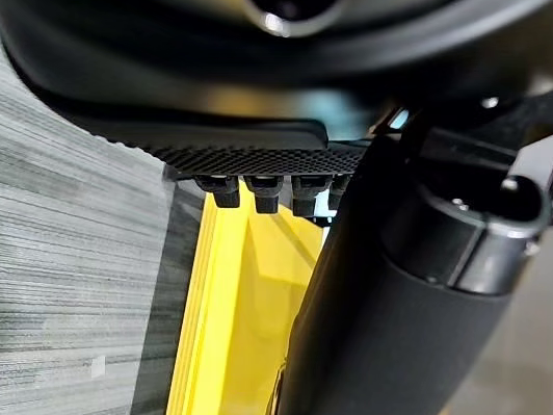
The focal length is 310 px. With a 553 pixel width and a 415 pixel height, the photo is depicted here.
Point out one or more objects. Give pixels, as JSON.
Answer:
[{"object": "yellow metal shelf", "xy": [244, 317]}]

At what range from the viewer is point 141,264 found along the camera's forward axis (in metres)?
0.740

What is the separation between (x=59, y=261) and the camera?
61.1 centimetres

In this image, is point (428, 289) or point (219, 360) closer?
point (428, 289)

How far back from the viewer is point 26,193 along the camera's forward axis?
578mm

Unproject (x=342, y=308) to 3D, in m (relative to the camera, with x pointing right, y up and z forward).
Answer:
(0.017, -0.025, 0.076)

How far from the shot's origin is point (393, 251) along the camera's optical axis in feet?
0.211

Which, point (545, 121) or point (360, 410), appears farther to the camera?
point (360, 410)

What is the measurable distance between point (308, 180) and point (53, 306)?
0.653 metres

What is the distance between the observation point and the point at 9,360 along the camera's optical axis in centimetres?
54.0

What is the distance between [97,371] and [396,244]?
0.787 m

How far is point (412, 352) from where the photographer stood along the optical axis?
7.1cm

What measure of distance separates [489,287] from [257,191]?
0.128 metres

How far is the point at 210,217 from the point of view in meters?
0.699

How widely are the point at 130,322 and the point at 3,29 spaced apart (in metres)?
0.775

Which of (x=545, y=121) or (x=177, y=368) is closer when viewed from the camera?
(x=545, y=121)

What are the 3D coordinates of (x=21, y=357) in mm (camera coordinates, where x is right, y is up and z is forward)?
(-454, -267, 553)

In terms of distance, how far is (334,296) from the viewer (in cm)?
7.7
